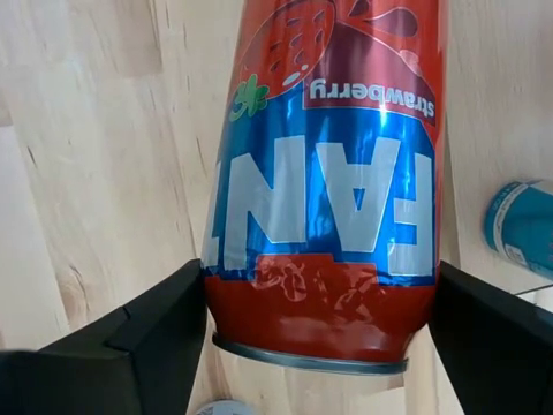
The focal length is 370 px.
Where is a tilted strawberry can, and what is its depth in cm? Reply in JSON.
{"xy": [322, 183], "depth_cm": 8.3}
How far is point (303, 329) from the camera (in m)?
0.080
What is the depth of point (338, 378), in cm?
28.9
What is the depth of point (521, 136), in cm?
22.2
